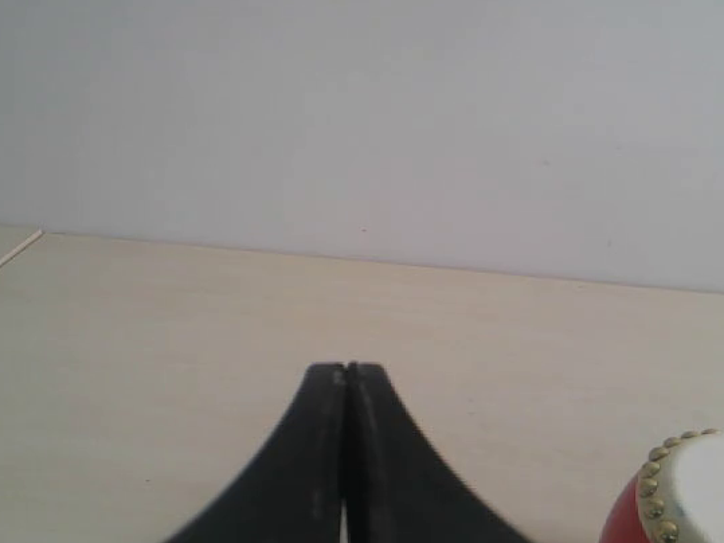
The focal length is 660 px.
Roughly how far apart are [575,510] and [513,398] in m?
0.106

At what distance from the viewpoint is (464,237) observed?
67.5cm

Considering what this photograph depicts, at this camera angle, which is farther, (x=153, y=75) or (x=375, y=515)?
(x=153, y=75)

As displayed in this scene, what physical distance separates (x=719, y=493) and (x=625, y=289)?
57.2cm

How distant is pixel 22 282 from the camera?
606 millimetres

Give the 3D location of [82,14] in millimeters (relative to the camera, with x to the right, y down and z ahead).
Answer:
(-252, -232, 584)

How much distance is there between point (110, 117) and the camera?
25.01 inches

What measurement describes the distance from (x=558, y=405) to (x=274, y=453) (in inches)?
17.57

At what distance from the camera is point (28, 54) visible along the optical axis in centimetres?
60.8

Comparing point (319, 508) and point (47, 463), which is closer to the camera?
point (319, 508)

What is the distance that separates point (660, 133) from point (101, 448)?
1.736 ft

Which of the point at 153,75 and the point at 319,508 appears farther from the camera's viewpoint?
the point at 153,75

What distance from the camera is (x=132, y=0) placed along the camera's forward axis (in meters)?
0.575

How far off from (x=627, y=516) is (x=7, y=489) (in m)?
0.358

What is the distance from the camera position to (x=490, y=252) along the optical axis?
26.87 inches

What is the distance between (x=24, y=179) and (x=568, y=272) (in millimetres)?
571

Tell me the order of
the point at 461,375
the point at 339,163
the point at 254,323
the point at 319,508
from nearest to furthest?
the point at 319,508, the point at 461,375, the point at 254,323, the point at 339,163

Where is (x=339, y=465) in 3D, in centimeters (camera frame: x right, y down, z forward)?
(-0.3, 2.5, 8.7)

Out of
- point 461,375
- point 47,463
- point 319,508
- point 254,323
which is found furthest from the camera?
point 254,323

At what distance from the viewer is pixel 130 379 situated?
1.597ft

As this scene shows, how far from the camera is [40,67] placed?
61.4 centimetres

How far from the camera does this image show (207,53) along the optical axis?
0.595 metres

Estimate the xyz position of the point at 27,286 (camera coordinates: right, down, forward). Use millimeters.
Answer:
(-305, 14, 601)
